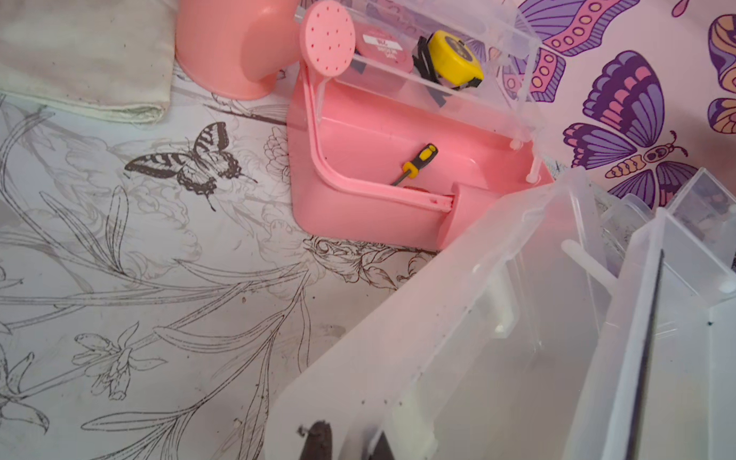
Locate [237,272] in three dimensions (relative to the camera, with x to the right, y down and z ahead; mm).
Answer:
(-91, 28, 244)

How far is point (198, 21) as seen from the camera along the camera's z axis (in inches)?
11.18

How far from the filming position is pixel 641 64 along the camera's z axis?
0.51 metres

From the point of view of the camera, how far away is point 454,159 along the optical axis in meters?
0.42

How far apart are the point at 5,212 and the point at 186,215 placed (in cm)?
9.7

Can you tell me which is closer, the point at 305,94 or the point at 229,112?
the point at 305,94

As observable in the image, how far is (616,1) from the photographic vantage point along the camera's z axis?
18.32 inches

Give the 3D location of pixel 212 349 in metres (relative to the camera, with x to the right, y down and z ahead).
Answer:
(-0.094, 0.068, 0.210)

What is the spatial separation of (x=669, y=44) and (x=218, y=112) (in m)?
0.56

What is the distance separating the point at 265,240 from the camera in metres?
0.27

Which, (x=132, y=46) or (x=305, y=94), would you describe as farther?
(x=132, y=46)

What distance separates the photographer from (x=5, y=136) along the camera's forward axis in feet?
0.73

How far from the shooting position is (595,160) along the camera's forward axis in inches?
23.87

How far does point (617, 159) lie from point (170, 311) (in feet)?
2.19

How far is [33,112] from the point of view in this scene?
0.24 metres

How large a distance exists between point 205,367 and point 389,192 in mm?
160

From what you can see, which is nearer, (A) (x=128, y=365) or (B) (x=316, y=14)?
(A) (x=128, y=365)
